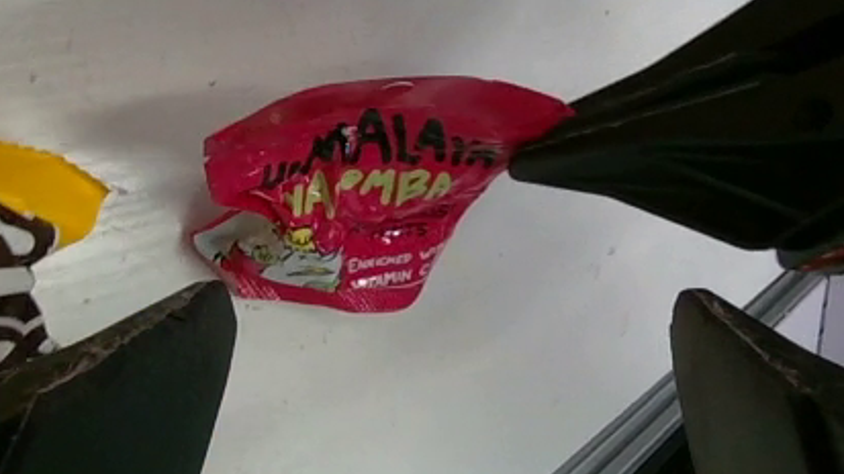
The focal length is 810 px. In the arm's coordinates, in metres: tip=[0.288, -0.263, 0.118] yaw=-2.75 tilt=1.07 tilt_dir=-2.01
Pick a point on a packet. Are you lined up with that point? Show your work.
Packet: at (344, 184)
Where the gripper would land if lowered straight down: (147, 221)
Offset right in the image ≈ 0.028 m
Offset up in the image ≈ 0.011 m
Image right, in the arm's axes = (cos(yaw), sin(yaw)) = (cos(-2.75), sin(-2.75)) = (-0.924, -0.382)
Image up, in the arm's axes = (-sin(yaw), cos(yaw)) = (0.382, -0.924)
Move = offset right · image right + offset up · image up = 0.028 · (-0.924, -0.382) + 0.011 · (0.382, -0.924) = (-0.022, -0.021) m
Goal = tip + move = (0.288, -0.263) + (-0.022, -0.021) = (0.266, -0.284) m
Length of the move = √((-0.022)² + (-0.021)²) = 0.030 m
Lined up (within 0.02 m)? 0.030 ≥ 0.02, so no
